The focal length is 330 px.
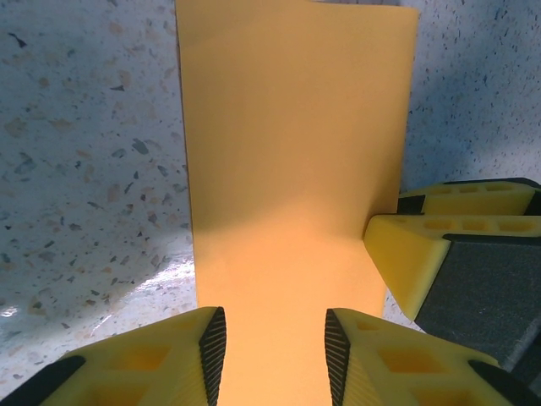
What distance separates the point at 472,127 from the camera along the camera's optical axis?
19.0 cm

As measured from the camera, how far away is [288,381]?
0.515 ft

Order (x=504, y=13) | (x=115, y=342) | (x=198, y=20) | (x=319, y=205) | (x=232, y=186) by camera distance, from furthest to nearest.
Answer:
(x=504, y=13), (x=319, y=205), (x=232, y=186), (x=198, y=20), (x=115, y=342)

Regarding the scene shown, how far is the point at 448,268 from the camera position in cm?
11.0

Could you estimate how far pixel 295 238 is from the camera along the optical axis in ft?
0.438

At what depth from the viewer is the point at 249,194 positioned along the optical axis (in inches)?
4.59

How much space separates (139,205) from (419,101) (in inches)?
5.29

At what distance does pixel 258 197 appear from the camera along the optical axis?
4.67 inches

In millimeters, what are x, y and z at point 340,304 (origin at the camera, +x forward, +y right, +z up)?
(161, 34, -50)

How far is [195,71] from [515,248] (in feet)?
0.357

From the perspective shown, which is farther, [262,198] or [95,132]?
[262,198]

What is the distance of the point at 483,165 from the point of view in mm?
211

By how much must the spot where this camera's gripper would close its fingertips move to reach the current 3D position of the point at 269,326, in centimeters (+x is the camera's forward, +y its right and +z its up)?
(4.7, -0.2, -1.9)

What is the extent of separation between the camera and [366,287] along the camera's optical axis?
168mm

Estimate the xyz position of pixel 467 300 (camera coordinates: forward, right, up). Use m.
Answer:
(0.110, 0.066, -0.033)

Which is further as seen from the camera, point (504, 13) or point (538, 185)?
point (504, 13)

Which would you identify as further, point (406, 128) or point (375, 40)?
point (406, 128)

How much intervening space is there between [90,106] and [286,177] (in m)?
0.067

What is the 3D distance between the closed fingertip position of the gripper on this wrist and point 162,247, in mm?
42

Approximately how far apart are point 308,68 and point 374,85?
0.107 feet

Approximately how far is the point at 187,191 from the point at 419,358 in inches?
3.01

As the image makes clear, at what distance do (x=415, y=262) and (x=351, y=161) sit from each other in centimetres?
4.7

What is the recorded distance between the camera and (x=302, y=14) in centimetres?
10.8

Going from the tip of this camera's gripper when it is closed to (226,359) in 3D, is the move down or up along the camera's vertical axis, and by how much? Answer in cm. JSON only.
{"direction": "down", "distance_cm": 2.9}

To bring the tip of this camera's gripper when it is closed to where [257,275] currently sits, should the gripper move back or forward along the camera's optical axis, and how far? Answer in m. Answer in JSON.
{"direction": "forward", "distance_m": 0.036}

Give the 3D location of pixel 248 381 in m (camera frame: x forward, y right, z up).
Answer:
(0.143, -0.009, -0.078)

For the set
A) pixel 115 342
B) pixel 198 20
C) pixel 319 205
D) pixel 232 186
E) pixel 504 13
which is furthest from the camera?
pixel 504 13
